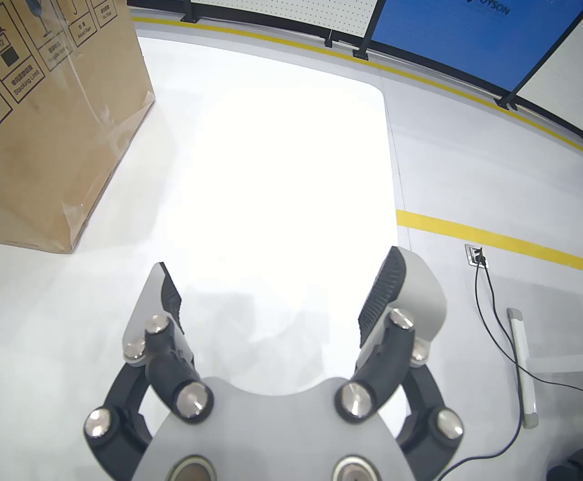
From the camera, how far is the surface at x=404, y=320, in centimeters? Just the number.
7.4
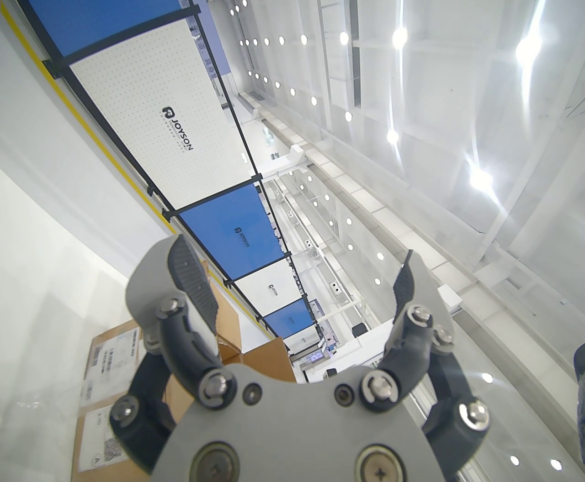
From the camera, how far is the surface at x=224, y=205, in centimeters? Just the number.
261.3
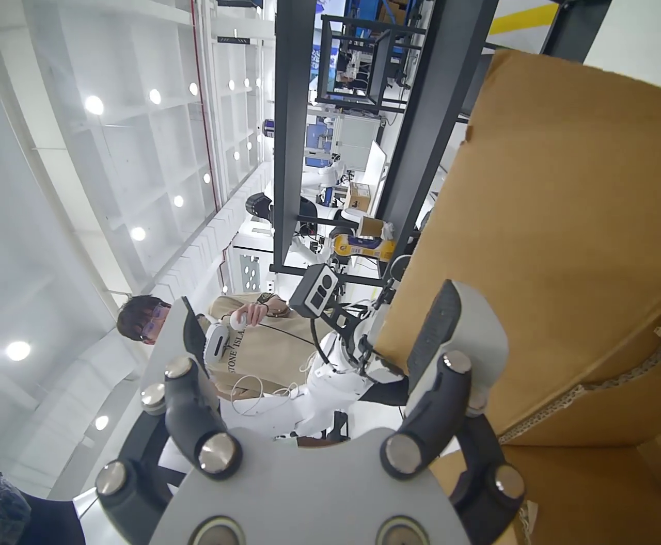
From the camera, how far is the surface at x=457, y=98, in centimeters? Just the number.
44.5
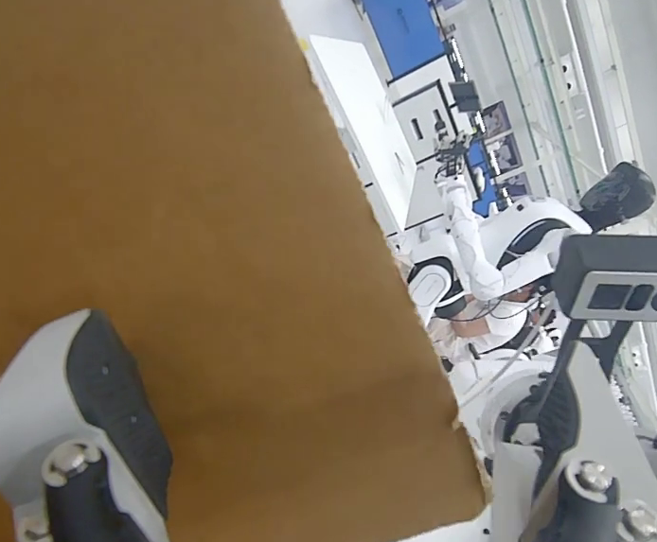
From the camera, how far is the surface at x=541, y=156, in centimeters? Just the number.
605.2
